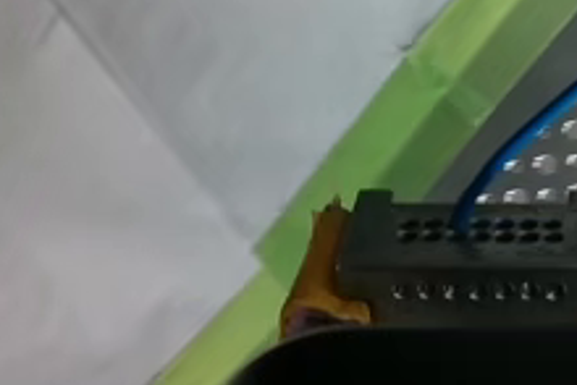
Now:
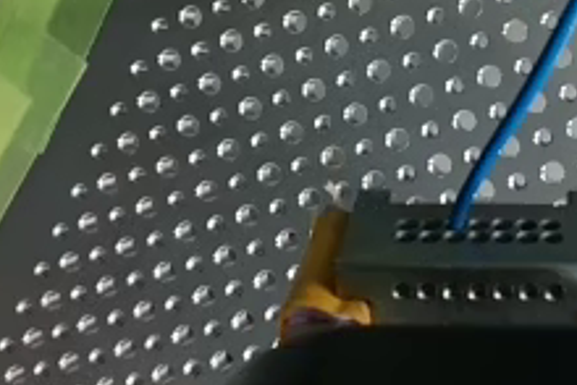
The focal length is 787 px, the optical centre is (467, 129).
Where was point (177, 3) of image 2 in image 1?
hidden
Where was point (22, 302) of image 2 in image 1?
out of view
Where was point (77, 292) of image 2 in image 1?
out of view
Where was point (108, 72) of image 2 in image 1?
hidden
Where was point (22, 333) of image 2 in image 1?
out of view
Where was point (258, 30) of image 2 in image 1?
hidden
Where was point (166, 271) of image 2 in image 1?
out of view
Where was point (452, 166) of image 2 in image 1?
out of view
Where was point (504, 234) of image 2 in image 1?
on the gripper
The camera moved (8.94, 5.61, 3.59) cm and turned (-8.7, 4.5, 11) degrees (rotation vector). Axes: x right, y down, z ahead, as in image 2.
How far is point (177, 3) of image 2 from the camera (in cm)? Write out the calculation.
Same point in image 1: hidden, so can't triangulate
Depth by eye ≈ 32.6 cm
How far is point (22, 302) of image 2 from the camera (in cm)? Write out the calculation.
Same point in image 1: out of view, so can't triangulate
Depth by eye ≈ 35.0 cm
